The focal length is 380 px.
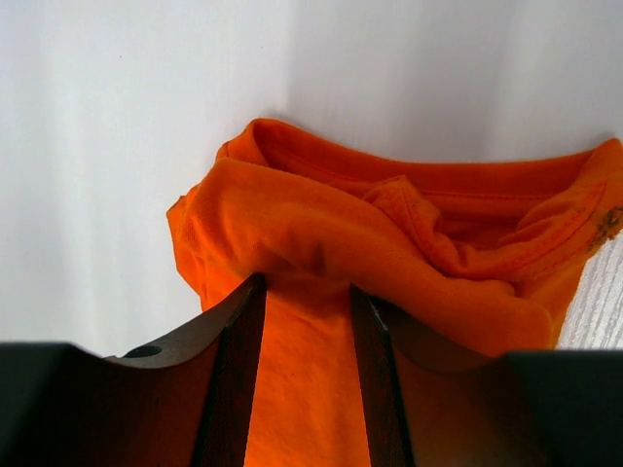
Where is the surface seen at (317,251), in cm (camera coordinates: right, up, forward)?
(0.2, -0.6, 12.6)

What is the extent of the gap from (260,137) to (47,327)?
32.6cm

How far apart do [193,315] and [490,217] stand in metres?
0.19

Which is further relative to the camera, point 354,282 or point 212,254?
point 212,254

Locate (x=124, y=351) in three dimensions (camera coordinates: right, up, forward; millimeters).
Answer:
(-152, -96, 305)

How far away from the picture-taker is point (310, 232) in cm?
12.6

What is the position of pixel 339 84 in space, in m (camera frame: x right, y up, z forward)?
(0.012, 0.066, 0.168)

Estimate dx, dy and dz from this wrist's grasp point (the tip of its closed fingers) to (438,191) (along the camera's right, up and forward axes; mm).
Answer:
(54, 35, 5)

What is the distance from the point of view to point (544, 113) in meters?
0.13

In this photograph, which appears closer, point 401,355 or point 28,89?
point 401,355

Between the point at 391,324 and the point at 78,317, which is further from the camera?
the point at 78,317

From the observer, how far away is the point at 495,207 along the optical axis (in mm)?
144

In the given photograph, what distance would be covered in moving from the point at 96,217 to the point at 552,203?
285 millimetres

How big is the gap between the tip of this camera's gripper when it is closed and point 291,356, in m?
0.04

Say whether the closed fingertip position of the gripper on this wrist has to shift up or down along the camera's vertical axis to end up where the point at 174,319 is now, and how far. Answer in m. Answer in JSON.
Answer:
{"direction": "down", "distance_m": 0.042}

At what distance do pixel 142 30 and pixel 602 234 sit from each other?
0.24m

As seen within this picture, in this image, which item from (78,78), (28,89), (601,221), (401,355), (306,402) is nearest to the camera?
(401,355)

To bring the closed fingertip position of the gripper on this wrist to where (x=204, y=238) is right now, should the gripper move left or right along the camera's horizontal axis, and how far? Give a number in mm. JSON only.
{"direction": "left", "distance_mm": 38}

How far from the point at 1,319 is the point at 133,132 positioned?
32.9cm

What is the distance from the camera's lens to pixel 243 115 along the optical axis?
195mm

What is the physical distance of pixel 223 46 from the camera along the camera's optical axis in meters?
0.19

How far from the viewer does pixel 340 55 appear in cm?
16.5

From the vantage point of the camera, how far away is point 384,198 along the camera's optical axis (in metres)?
0.14

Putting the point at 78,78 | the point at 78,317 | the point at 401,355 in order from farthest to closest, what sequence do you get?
the point at 78,317, the point at 78,78, the point at 401,355

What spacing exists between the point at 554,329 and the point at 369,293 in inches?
2.77

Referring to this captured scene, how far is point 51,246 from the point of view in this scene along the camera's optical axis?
0.32 m

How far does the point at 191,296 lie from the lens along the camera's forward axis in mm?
248
